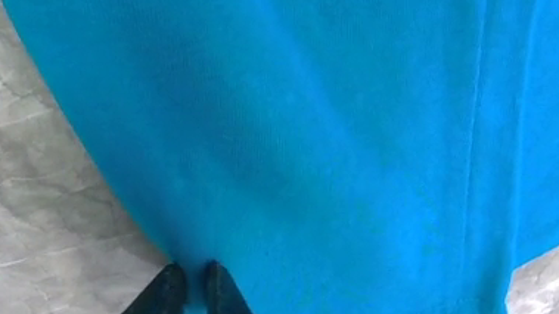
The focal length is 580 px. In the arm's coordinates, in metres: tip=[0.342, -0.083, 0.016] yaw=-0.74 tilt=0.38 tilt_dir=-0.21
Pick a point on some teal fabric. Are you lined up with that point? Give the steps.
Teal fabric: at (369, 80)
Spot straight below the gripper: (190, 268)
Error right in the image ≈ 0.045 m
Error up in the image ≈ 0.045 m
Image right, in the arm's axes = (cos(yaw), sin(yaw)) = (cos(-0.74), sin(-0.74)) = (0.738, -0.674)
Image up, in the arm's axes = (-sin(yaw), cos(yaw)) = (0.674, 0.738)
Move = error right × image right + error up × image up = 0.045 × (0.738, -0.674) + 0.045 × (0.674, 0.738) = (0.064, 0.003) m
New position = tip + move = (0.342, -0.083) + (0.064, 0.003) = (0.406, -0.080) m
Distance to move = √(0.064² + 0.003²) = 0.064 m
Lined up (within 0.02 m)? 0.064 ≥ 0.02, so no
